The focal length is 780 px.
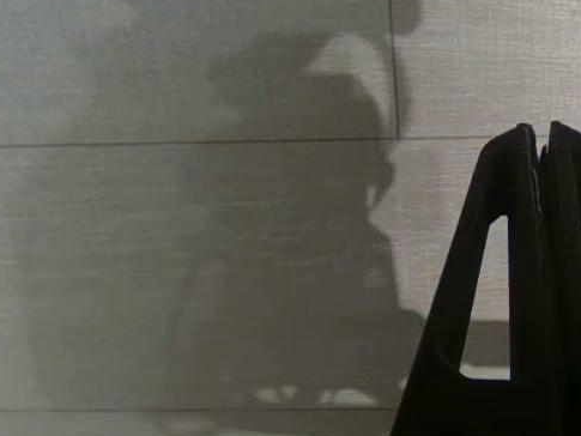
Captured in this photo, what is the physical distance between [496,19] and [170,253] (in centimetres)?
24.9

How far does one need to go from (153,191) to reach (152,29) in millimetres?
99

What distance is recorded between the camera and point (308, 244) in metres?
0.491

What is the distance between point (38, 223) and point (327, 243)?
0.180 metres

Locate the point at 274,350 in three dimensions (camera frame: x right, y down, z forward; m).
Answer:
(-0.007, 0.086, 0.534)

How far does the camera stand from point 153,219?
0.509 m

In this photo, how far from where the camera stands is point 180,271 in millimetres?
521

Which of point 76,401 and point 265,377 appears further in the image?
point 76,401

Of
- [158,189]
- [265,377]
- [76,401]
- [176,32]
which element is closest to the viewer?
[176,32]

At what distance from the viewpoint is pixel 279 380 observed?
546 mm

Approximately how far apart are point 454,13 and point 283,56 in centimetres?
9.8

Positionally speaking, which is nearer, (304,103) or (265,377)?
(304,103)

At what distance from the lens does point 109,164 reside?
0.498 meters

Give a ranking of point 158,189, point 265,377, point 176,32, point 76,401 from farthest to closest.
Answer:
point 76,401
point 265,377
point 158,189
point 176,32

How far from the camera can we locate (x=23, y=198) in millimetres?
523

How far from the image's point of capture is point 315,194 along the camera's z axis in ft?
1.557

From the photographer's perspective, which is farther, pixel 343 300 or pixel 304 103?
pixel 343 300

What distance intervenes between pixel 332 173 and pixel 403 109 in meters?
0.058

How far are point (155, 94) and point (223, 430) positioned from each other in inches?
9.69

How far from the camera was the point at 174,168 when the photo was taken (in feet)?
1.603

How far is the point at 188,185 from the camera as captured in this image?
1.612 feet

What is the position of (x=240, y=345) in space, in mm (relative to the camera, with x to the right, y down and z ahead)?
(-29, 83, 538)

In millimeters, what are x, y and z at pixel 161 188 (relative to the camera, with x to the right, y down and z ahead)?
(-73, -19, 498)
